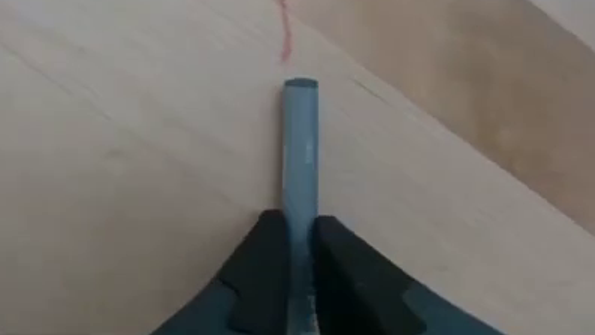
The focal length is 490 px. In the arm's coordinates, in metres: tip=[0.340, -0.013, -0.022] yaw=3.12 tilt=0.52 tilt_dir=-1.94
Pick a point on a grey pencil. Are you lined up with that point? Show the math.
Grey pencil: pixel (301, 152)
Going straight down, the gripper lands at: (303, 233)
Gap right in the image: about -0.004 m
Gap up in the image: about 0.017 m
Image right, in the arm's axes = (cos(yaw), sin(yaw)) = (cos(3.12), sin(3.12)) = (-1.000, 0.022)
Image up, in the arm's axes = (-sin(yaw), cos(yaw)) = (-0.022, -1.000)
Move = gap right * image right + gap up * image up = -0.004 * (-1.000, 0.022) + 0.017 * (-0.022, -1.000) = (0.004, -0.017) m
Goal = tip + move = (0.340, -0.013) + (0.004, -0.017) = (0.344, -0.030) m
Length of the move = sqrt(0.004^2 + (-0.017)^2) = 0.017 m
Lined up (within 0.02 m)? 0.017 < 0.02, so yes
